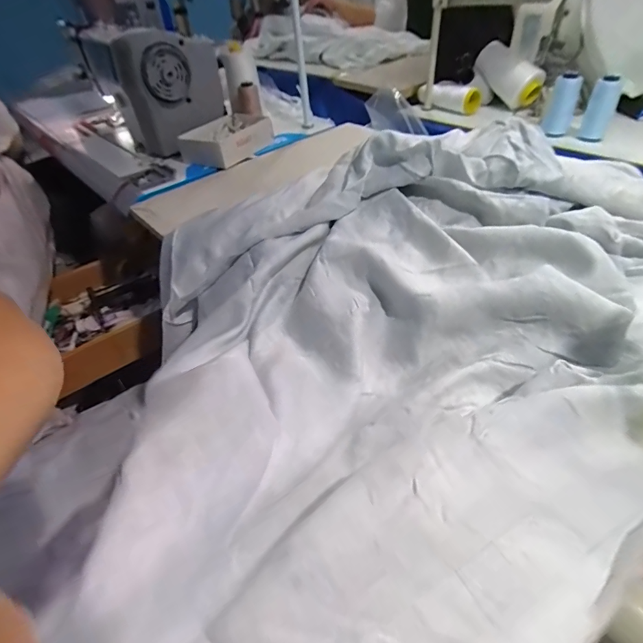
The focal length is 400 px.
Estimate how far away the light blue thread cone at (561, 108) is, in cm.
82.4
